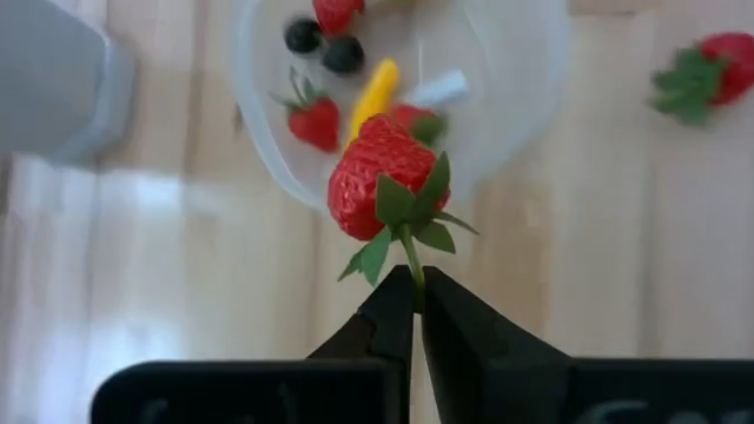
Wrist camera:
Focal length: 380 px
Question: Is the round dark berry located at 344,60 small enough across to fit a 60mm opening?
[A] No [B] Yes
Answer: [B]

